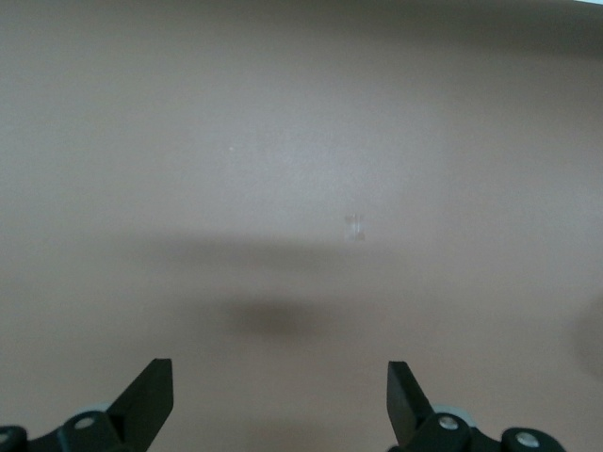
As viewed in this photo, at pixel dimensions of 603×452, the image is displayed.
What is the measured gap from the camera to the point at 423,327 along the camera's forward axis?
0.429 metres

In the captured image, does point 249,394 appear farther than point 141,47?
Yes

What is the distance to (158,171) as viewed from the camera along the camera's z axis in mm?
394

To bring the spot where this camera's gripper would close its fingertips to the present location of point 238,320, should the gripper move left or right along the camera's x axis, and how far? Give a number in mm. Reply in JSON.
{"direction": "left", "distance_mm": 64}

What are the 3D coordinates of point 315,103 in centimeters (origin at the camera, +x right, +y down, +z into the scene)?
(1.2, -13.8, 39.6)

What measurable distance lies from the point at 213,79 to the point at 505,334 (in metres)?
0.446

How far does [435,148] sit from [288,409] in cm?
34.6

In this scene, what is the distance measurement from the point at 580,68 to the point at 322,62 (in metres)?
0.292

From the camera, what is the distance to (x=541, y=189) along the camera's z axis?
1.379 feet

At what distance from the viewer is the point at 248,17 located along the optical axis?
38.4 centimetres

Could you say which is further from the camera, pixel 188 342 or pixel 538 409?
pixel 538 409

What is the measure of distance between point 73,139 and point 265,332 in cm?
29.6

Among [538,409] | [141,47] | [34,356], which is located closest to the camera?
[141,47]

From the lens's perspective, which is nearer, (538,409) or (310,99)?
(310,99)

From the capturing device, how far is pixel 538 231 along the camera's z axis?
42.5 centimetres

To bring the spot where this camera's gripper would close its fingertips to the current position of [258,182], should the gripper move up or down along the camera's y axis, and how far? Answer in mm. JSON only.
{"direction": "up", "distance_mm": 115}

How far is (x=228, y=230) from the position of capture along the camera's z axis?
1.327 ft

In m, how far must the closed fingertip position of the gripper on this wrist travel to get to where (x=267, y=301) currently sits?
0.253

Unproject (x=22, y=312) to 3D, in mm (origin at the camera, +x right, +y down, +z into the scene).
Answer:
(-312, 91, 400)

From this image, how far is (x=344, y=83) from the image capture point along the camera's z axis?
1.297 ft

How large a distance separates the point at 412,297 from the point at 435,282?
0.033 metres

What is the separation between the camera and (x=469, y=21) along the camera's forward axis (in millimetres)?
397

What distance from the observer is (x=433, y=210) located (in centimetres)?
41.5

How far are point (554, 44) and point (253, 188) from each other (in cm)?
37.2

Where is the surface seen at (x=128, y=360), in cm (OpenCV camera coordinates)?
(-20.0, 14.8, 41.2)

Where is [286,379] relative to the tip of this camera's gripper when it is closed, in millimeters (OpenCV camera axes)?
(-10, 112, 261)

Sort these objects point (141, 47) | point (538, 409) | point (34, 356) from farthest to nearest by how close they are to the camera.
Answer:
point (538, 409) > point (34, 356) > point (141, 47)
